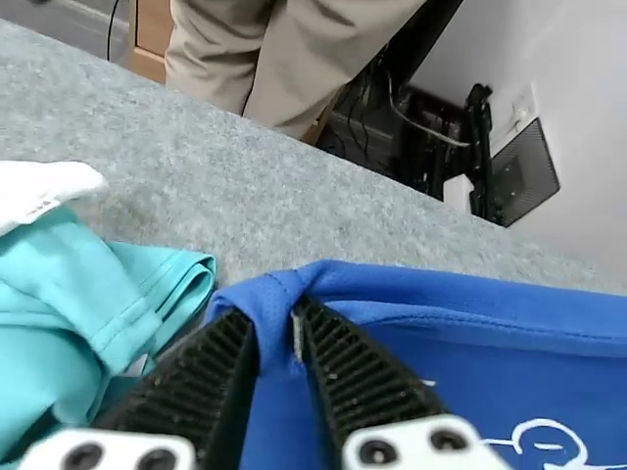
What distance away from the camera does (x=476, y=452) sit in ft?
0.233

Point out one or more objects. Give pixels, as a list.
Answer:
- blue shirt (441, 343)
- teal shirt (88, 313)
- white shirt (39, 191)

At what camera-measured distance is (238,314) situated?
0.387 feet

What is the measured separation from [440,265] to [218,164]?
19.0 cm

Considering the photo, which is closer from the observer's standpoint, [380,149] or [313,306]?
[313,306]

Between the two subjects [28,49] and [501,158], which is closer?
[28,49]

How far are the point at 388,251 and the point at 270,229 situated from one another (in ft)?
0.303

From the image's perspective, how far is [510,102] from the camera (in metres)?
1.059

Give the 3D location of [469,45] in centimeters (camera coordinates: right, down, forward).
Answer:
(42.1, -46.0, 111.5)

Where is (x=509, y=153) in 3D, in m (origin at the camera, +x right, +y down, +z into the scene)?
(0.476, -0.174, 1.018)

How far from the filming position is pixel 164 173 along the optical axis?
0.332m

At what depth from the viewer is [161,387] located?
0.089m

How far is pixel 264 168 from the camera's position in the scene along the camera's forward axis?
357 millimetres

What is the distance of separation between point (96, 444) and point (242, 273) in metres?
0.229

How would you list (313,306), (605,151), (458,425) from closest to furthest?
(458,425)
(313,306)
(605,151)

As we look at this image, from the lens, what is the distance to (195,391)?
8.9 centimetres

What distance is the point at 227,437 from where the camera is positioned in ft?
0.290

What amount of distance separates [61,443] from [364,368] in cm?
5.8
